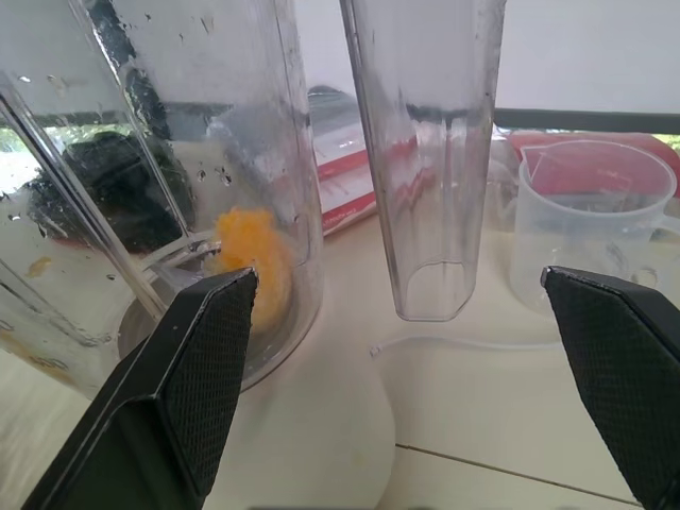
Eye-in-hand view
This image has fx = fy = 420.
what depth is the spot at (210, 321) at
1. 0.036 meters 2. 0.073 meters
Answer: 2
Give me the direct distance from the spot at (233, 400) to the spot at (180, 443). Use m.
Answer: 0.019 meters
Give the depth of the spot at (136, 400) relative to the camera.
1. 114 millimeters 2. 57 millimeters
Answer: 2
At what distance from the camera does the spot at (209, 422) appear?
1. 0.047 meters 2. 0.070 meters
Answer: 2
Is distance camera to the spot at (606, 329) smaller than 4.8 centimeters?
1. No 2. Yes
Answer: 1
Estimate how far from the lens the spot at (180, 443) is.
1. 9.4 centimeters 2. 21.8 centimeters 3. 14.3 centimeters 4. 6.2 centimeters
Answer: 4
